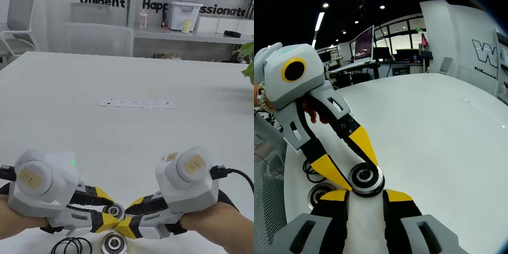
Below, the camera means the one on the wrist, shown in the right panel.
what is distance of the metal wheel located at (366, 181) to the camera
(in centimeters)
11.3

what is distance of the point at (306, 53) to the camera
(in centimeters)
7.8

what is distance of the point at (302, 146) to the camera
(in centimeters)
9.5

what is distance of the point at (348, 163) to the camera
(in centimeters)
15.5

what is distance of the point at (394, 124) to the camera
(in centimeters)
23.1

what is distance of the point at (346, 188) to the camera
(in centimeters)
10.0

